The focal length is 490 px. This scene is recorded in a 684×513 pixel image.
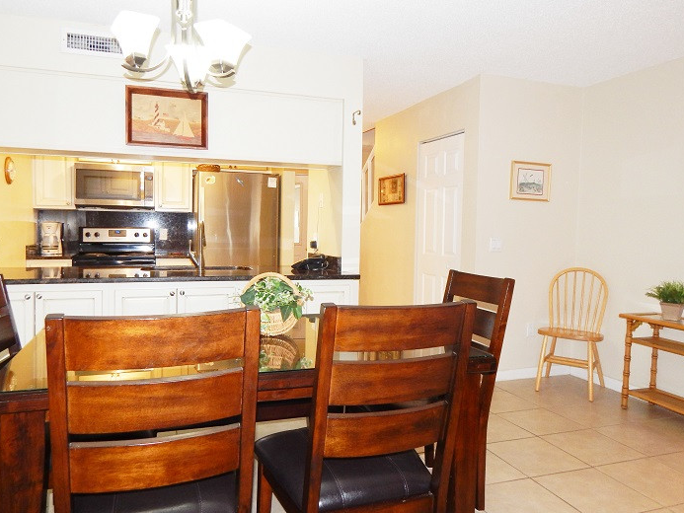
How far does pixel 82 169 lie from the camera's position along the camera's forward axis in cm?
447

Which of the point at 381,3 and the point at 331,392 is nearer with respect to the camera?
the point at 331,392

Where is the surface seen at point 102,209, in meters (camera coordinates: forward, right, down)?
(4.68, -2.31, -0.45)

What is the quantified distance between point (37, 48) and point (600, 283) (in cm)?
443

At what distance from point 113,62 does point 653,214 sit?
3.95 m

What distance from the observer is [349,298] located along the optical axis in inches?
137

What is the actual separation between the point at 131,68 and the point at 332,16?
1.40 m

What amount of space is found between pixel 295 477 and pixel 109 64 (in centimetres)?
285

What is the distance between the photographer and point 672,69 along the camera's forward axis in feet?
11.9

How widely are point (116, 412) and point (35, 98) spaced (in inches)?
107

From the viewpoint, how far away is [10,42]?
9.60 ft

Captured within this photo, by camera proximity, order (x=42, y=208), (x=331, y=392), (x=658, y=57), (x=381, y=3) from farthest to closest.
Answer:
(x=42, y=208)
(x=658, y=57)
(x=381, y=3)
(x=331, y=392)

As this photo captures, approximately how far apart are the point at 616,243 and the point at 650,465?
1.89 metres

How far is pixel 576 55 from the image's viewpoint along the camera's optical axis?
11.8ft

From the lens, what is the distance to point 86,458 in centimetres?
111

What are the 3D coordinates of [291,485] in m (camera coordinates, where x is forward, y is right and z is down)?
(1.46, -0.15, 0.68)

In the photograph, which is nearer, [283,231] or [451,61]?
[451,61]

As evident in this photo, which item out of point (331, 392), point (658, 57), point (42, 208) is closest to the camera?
point (331, 392)

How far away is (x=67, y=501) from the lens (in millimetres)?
1119

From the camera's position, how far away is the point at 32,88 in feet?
9.84

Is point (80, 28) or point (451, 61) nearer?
point (80, 28)

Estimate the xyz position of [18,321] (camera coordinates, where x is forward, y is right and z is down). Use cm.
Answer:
(280, -187, 37)

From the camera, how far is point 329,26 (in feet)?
10.0
